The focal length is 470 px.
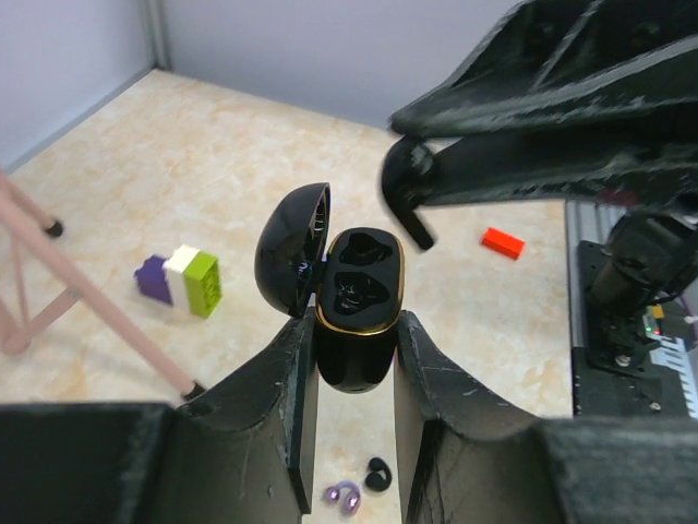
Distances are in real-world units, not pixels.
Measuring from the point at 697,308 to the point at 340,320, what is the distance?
2.068 feet

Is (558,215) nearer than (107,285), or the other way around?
(107,285)

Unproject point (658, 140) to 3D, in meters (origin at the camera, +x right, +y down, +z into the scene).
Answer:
(0.084, -0.033, 0.125)

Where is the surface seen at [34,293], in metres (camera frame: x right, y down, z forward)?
(-0.320, 0.032, 0.479)

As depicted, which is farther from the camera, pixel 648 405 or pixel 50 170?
pixel 50 170

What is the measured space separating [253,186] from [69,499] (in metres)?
0.622

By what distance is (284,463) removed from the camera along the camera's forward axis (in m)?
0.073

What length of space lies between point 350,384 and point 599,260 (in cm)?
57.2

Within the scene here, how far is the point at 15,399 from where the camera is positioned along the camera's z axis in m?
0.404

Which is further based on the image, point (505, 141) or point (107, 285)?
point (107, 285)

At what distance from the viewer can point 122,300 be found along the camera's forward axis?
48.6 cm

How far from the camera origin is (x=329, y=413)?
0.429 meters

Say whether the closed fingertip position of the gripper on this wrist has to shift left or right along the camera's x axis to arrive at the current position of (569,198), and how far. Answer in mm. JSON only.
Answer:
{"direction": "right", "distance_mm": 58}

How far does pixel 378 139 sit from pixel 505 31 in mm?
617

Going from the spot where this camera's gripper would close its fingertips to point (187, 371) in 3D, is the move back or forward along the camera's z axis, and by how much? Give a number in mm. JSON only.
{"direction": "forward", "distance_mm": 292}

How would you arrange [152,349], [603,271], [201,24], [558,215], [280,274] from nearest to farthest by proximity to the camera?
1. [280,274]
2. [152,349]
3. [603,271]
4. [558,215]
5. [201,24]

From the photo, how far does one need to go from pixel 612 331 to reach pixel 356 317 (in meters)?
0.499

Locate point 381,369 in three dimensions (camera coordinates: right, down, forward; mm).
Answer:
(8, 28, 123)

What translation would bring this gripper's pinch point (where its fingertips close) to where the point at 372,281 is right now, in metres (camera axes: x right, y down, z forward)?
(0.005, -0.014, -0.021)

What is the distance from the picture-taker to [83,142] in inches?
25.75

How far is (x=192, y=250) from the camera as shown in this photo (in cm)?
45.7

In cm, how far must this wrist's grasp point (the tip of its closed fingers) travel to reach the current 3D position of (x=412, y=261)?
43.2

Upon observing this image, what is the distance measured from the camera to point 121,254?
526 mm

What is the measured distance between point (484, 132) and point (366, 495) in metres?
0.352

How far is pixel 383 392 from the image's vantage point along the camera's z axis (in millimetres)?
451

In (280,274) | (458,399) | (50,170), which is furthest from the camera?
(50,170)

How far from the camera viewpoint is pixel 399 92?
2.542ft
